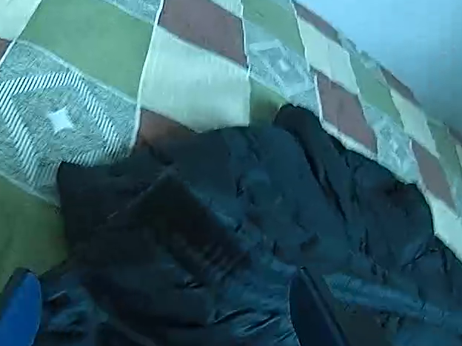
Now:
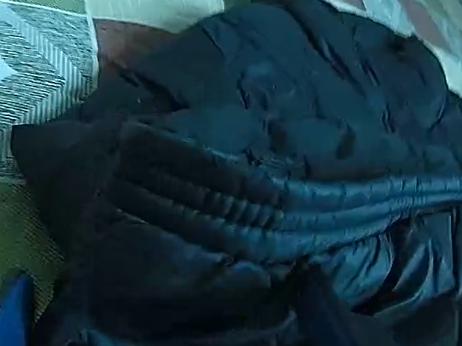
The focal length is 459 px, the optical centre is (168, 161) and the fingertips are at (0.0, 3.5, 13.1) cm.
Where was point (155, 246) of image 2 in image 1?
[145, 254]
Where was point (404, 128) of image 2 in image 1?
[379, 257]
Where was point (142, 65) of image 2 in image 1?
[167, 150]
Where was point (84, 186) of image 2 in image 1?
[101, 215]
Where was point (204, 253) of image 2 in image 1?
[179, 272]
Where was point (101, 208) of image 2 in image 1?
[118, 222]
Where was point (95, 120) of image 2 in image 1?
[122, 176]
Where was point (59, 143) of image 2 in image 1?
[92, 181]
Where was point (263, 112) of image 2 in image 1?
[249, 204]
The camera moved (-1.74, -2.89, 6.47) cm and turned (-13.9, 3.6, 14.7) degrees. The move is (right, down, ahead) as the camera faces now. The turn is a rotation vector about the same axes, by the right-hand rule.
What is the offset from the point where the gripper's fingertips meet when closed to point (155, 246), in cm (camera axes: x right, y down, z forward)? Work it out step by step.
In image 1: (145, 254)
Lens distortion: small
With the camera's turn undone = (145, 254) rotated by (13.9, -3.6, -14.7) degrees = (127, 149)
Disparity in y = 149 − 246 = -97 px
Pixels from centre = 149 − 161 = -12 px
Depth = (focal length × move down − pixels from centre × move ahead) ÷ disparity = (459 × (-2.89) − (-12) × 6.47) ÷ (-97) = (-1326.51 − (-77.64)) ÷ (-97) = -1248.87 ÷ (-97) = 12.9 cm
Right of the camera = (x − centre x) × depth ÷ focal length = (155 − 168) × 12.9 ÷ 459 = -0.4 cm
Down from the camera = (y − centre y) × depth ÷ focal length = (246 − 161) × 12.9 ÷ 459 = 2.4 cm
Offset = (right, down, depth) − fingertips = (-0.4, 2.4, 12.9) − (0.0, 3.5, 13.1) = (-0.4, -1.1, -0.2) cm
Between the fingers? maybe
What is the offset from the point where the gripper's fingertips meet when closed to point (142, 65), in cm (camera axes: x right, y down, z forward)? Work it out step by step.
In image 1: (167, 150)
Lens distortion: small
With the camera's turn undone = (167, 150) rotated by (13.9, -3.6, -14.7) degrees = (120, 41)
Disparity in y = 41 − 65 = -24 px
Pixels from centre = 41 − 161 = -120 px
Depth = (focal length × move down − pixels from centre × move ahead) ÷ disparity = (459 × (-2.89) − (-120) × 6.47) ÷ (-24) = (-1326.51 − (-776.4)) ÷ (-24) = -550.11 ÷ (-24) = 22.9 cm
Right of the camera = (x − centre x) × depth ÷ focal length = (142 − 168) × 22.9 ÷ 459 = -1.3 cm
Down from the camera = (y − centre y) × depth ÷ focal length = (65 − 161) × 22.9 ÷ 459 = -4.8 cm
Offset = (right, down, depth) − fingertips = (-1.3, -4.8, 22.9) − (0.0, 3.5, 13.1) = (-1.3, -8.3, 9.8) cm
Between the fingers? no
